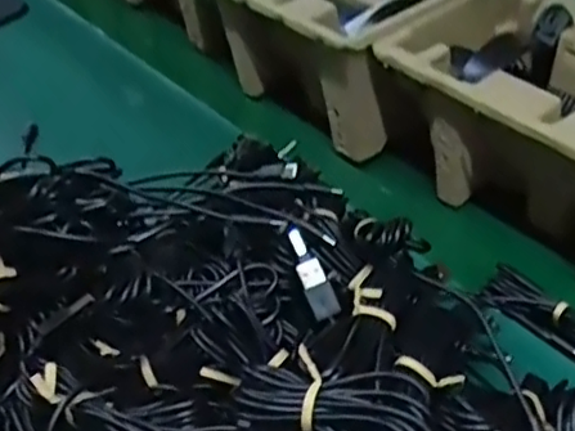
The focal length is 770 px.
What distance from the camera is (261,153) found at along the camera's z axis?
0.47m

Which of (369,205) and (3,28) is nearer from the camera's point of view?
(369,205)

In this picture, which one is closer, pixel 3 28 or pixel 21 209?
pixel 21 209

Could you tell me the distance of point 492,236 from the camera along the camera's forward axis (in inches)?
21.14

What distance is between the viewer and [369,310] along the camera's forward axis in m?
0.37

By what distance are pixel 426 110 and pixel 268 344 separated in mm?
256

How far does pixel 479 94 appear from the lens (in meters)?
0.47

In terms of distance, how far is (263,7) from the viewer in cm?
57.2

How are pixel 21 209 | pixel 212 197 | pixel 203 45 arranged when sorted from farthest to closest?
pixel 203 45 → pixel 212 197 → pixel 21 209

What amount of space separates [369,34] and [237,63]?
184 millimetres

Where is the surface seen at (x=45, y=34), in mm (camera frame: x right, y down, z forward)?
(-254, -189, 848)

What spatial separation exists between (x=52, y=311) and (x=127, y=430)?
0.09 metres

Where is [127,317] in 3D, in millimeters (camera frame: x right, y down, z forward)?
(-76, 49, 368)

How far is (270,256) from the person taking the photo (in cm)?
42.3

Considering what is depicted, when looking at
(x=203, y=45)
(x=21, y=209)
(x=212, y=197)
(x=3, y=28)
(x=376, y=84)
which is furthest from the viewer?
(x=3, y=28)

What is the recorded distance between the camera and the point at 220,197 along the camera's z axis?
42.0 cm

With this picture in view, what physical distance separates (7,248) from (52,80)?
20.08 inches

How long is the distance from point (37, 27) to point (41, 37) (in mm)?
11

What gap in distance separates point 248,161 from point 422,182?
0.17 metres

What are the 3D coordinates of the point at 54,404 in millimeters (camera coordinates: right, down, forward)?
(-101, 82, 332)

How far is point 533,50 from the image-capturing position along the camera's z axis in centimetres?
54.0

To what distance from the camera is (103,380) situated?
0.37 metres
